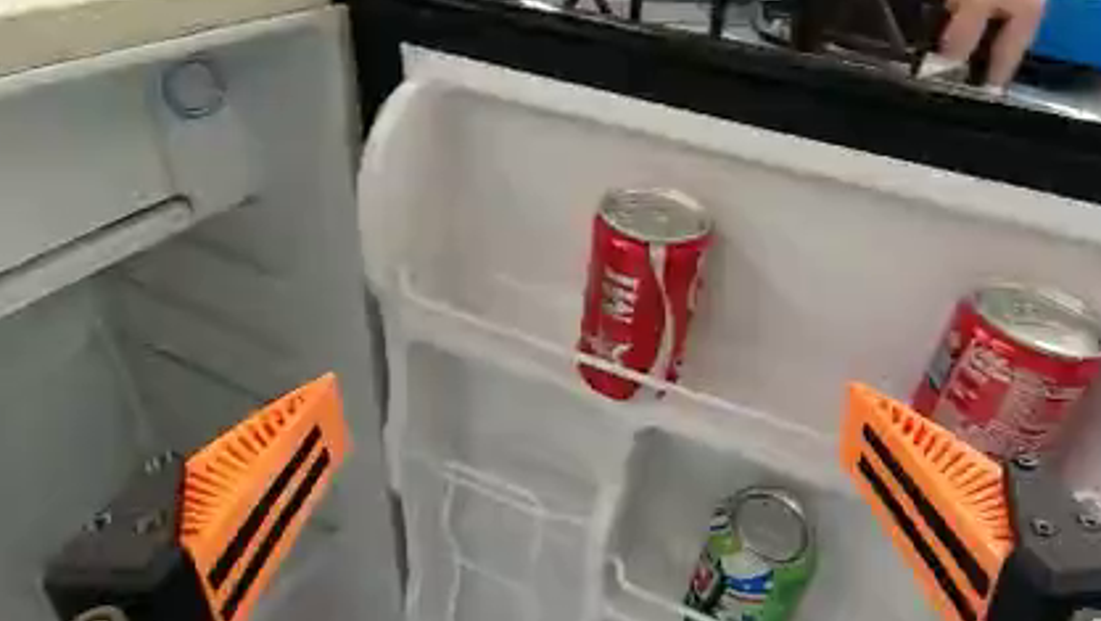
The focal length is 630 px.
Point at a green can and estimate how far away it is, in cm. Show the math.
Pixel: (753, 577)
Opposite edges: (699, 559), (801, 595)
Size in the image = √((801 − 699)² + (595 − 559)²) = 108 px
Actual size ≈ 6.2 cm
Depth = focal length × actual size ÷ size in the image = 630 × 6.2 ÷ 108 = 36.2 cm
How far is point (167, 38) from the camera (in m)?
0.277
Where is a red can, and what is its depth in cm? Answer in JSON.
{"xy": [642, 289], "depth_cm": 29.5}
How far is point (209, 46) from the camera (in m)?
0.297
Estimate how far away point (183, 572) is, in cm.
11.1
